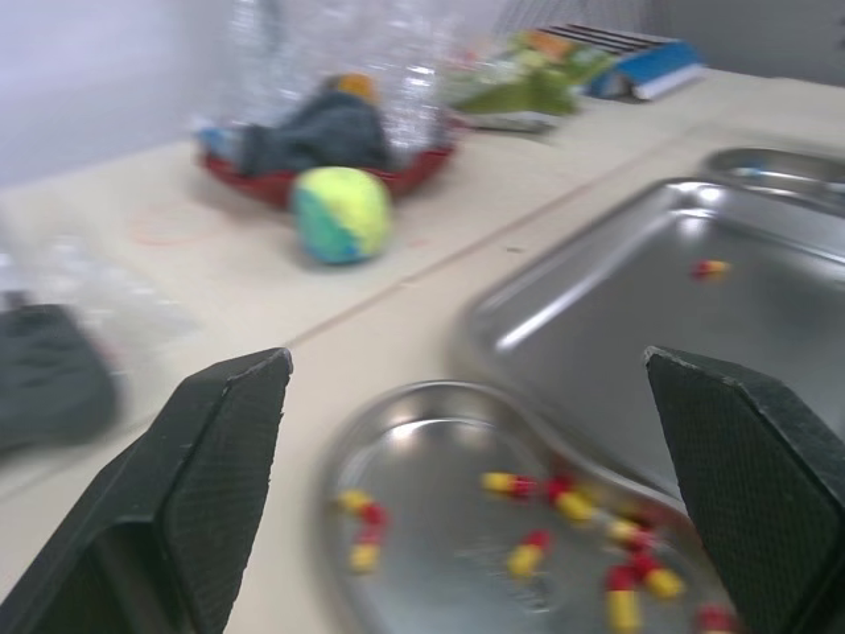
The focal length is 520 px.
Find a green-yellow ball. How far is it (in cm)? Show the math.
Location: (339, 213)
Edges: (338, 168), (344, 262)
Size in pixels = sqrt((344 - 338)**2 + (262 - 168)**2) = 94 px
True size ~ 6.5 cm
Depth = focal length * true size / size in pixels = 520 * 6.5 / 94 = 36.0 cm
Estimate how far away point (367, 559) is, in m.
0.20
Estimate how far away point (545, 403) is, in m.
0.24
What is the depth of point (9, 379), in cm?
23.3
